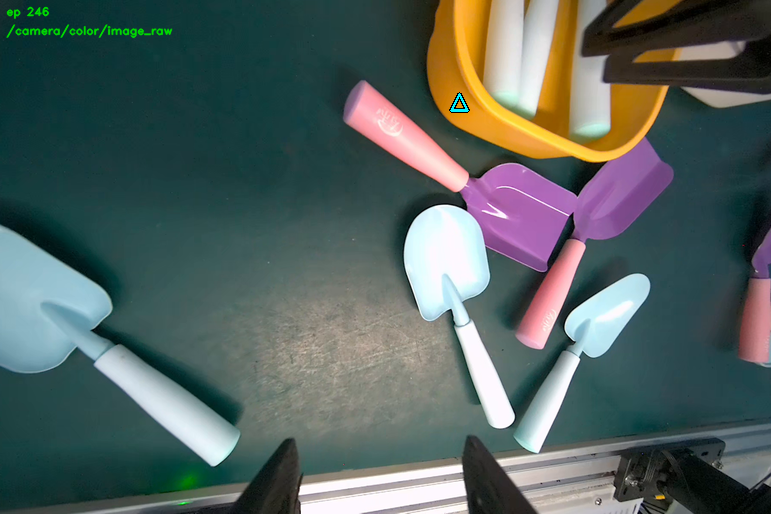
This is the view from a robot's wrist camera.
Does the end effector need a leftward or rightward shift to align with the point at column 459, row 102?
right
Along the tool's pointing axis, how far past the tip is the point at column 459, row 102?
14.6 cm
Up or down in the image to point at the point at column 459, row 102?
up
